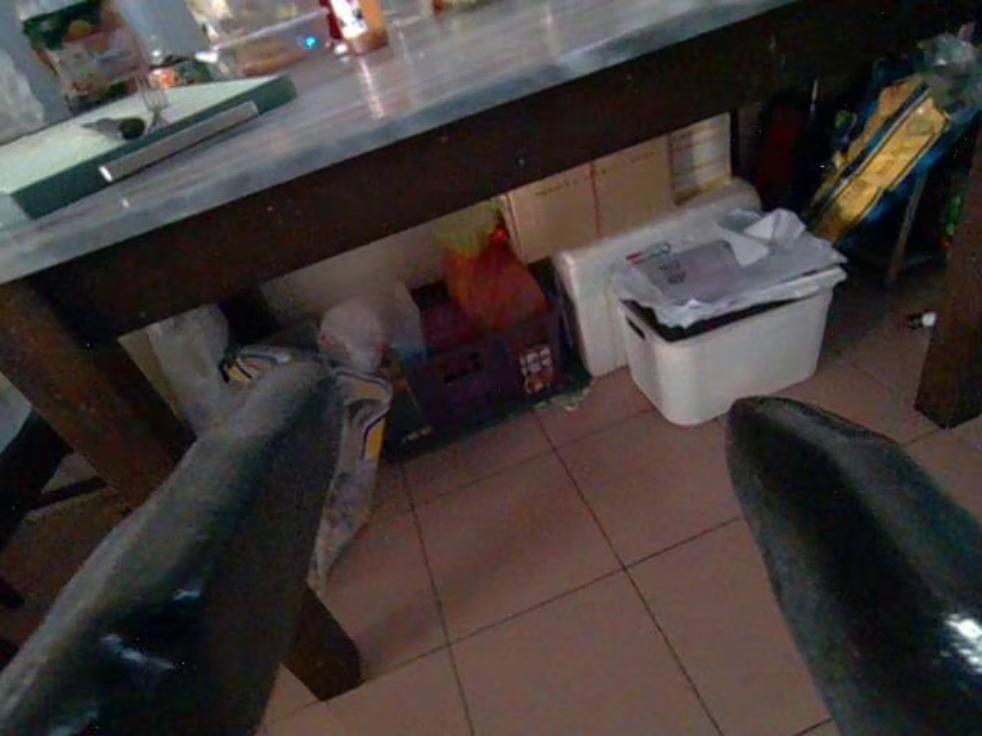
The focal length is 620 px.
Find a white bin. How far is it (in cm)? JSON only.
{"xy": [761, 353], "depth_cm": 100.4}
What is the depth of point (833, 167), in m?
1.044
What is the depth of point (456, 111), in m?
0.450
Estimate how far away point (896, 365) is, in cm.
106.6
